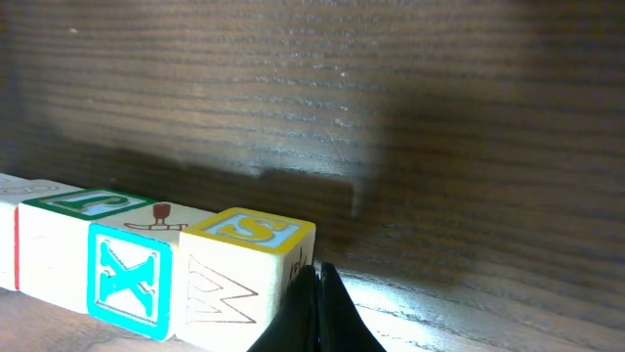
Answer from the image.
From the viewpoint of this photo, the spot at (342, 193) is 100 millimeters away.
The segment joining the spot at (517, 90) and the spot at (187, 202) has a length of 110 millimeters.
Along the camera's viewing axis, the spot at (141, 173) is 120 millimeters out.
